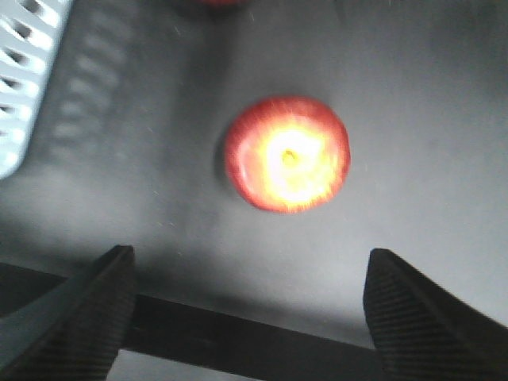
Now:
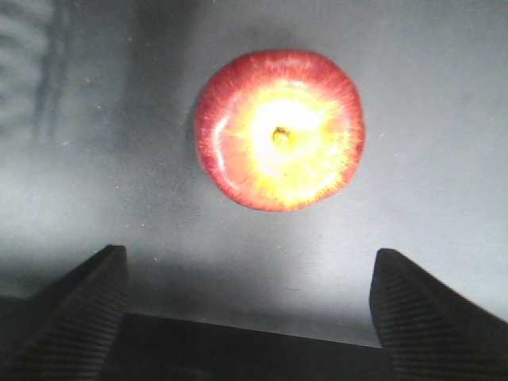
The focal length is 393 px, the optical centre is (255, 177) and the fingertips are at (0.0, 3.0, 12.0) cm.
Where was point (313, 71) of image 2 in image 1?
[314, 112]
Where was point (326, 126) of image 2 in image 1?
[322, 151]
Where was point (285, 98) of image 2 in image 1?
[293, 128]
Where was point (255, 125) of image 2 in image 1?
[271, 146]
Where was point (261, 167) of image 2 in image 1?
[273, 177]
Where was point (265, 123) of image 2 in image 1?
[278, 145]
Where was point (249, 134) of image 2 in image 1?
[266, 152]
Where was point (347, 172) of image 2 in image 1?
[335, 186]
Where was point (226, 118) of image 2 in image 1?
[250, 139]
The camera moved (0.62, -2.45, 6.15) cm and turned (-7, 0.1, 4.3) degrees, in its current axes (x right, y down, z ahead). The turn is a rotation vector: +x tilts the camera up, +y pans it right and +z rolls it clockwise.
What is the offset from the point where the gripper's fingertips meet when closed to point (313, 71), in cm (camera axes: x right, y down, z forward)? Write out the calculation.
Match in image 1: (314, 112)
Lens distortion: small
Corrected for the turn = (314, 112) rotated by (7, -0.1, -4.3) degrees = (308, 57)
Shift in y = 57 - 71 = -14 px
Pixels from centre = 57 - 177 = -120 px
Depth = (focal length · move down - pixels from centre · move ahead) / shift = (393 · (-2.45) - (-120) · 6.15) / (-14) = (-962.85 - (-738)) / (-14) = -224.85 / (-14) = 16.1 cm
Right of the camera = (x - centre x) · depth / focal length = (313 - 255) · 16.1 / 393 = 2.4 cm
Down from the camera = (y - centre y) · depth / focal length = (71 - 177) · 16.1 / 393 = -4.3 cm
From the fingertips = (right, down, depth) - fingertips = (2.4, -4.3, 16.1) - (0.0, 3.0, 12.0) = (2.4, -7.3, 4.1) cm
Would closing now pinch that exact spot? no
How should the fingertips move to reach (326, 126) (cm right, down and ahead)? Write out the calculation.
Match in image 1: (322, 151)
Lens distortion: small
Corrected for the turn = (322, 151) rotated by (7, -0.1, -4.3) degrees = (318, 97)
Shift in y = 97 - 126 = -29 px
Pixels from centre = 97 - 177 = -80 px
Depth = (focal length · move down - pixels from centre · move ahead) / shift = (393 · (-2.45) - (-80) · 6.15) / (-29) = (-962.85 - (-492)) / (-29) = -470.85 / (-29) = 16.2 cm
Right of the camera = (x - centre x) · depth / focal length = (326 - 255) · 16.2 / 393 = 2.9 cm
Down from the camera = (y - centre y) · depth / focal length = (126 - 177) · 16.2 / 393 = -2.1 cm
From the fingertips = (right, down, depth) - fingertips = (2.9, -2.1, 16.2) - (0.0, 3.0, 12.0) = (2.9, -5.1, 4.2) cm
Would closing now pinch that exact spot? no
